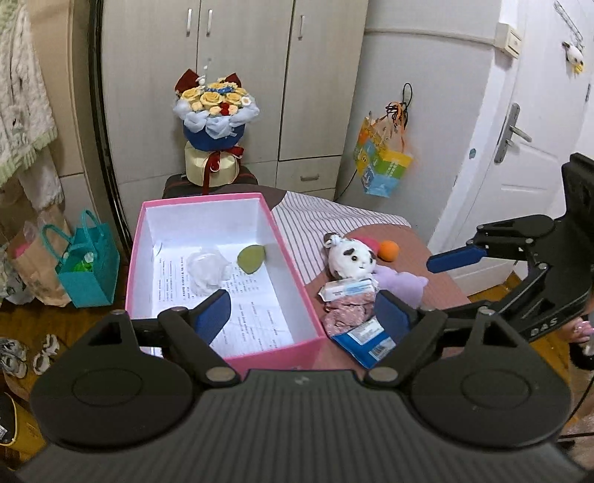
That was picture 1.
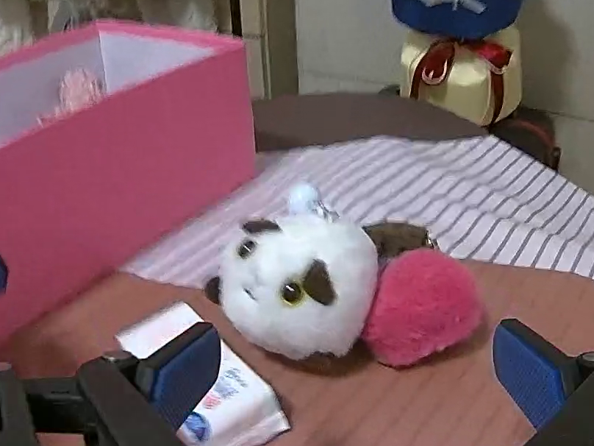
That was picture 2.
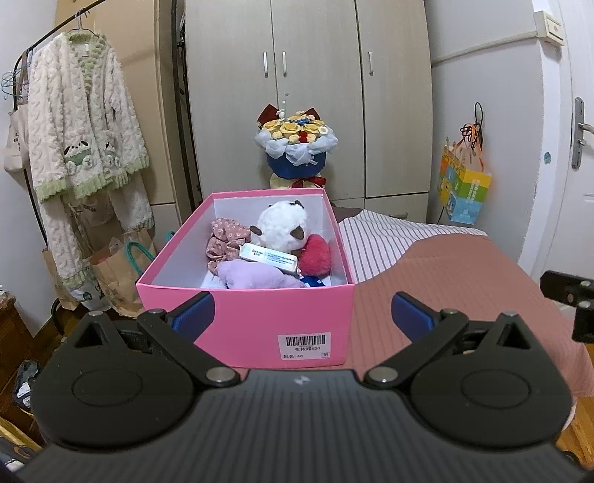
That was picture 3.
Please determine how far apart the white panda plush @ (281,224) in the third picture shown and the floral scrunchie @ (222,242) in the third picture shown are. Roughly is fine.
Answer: 0.13 m
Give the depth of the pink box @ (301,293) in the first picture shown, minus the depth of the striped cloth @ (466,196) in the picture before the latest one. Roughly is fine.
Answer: -0.09 m
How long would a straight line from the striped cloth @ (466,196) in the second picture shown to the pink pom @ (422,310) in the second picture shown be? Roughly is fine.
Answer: 0.18 m
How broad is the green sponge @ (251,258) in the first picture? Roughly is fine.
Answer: 0.05 m
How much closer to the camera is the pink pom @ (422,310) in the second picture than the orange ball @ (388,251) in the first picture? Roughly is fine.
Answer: 0.27 m
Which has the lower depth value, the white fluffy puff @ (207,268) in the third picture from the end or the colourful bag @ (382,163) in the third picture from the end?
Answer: The white fluffy puff
